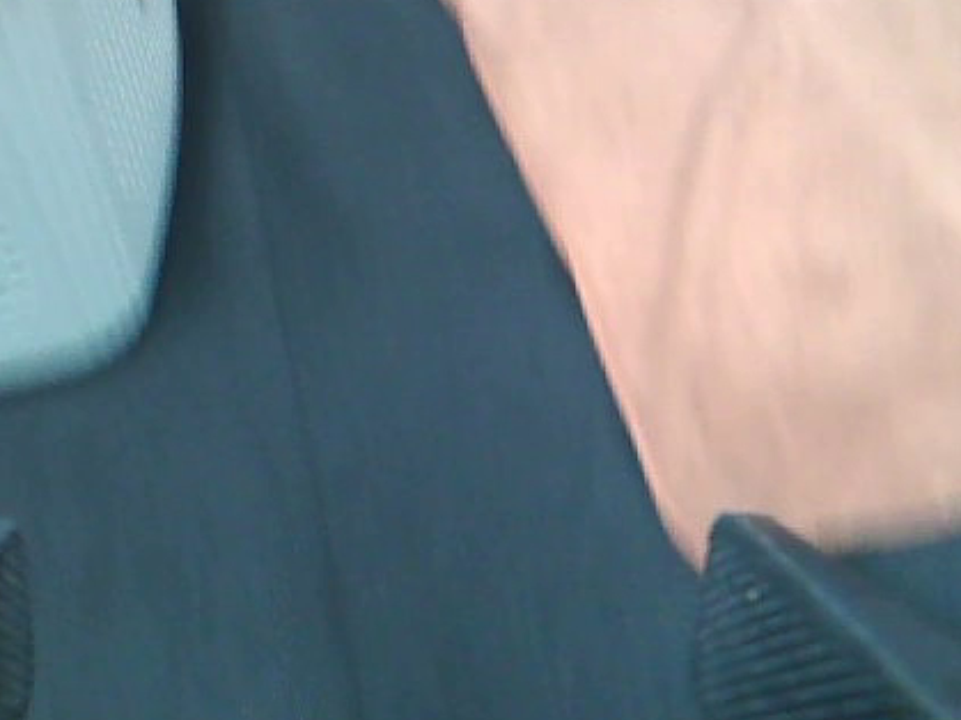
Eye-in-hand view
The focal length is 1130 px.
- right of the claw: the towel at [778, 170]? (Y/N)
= Y
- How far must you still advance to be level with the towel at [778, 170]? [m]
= 0.397
